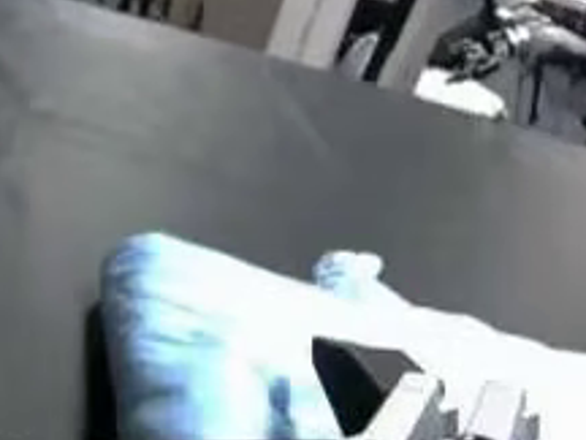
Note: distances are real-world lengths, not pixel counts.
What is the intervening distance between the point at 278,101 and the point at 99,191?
0.198m

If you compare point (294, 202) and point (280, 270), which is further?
point (294, 202)

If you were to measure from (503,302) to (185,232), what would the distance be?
0.489 feet

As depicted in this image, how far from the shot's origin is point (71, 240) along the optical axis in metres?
0.318

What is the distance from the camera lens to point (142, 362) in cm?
24.0

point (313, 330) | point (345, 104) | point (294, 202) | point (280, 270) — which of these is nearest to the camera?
point (313, 330)

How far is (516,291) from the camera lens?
1.427ft

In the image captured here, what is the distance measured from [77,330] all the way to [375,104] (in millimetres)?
360

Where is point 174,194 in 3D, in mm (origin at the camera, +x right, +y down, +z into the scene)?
(-51, -11, 380)

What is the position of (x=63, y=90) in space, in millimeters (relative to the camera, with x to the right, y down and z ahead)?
(-112, -63, 424)

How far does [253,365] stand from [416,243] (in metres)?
0.206

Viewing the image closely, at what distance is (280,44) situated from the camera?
134.9 cm

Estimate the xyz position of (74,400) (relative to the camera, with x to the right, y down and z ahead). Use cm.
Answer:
(-6.2, 5.1, 25.0)

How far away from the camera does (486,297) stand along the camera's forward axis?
417 mm

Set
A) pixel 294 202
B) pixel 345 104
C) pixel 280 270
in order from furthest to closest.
1. pixel 345 104
2. pixel 294 202
3. pixel 280 270

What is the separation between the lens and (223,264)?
285 mm

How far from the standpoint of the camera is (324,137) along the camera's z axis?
0.507 metres

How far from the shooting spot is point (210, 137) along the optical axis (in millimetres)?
446

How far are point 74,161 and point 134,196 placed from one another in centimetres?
3.2

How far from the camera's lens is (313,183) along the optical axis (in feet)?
1.477

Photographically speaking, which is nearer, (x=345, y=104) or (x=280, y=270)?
(x=280, y=270)

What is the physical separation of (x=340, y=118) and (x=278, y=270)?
20.3cm
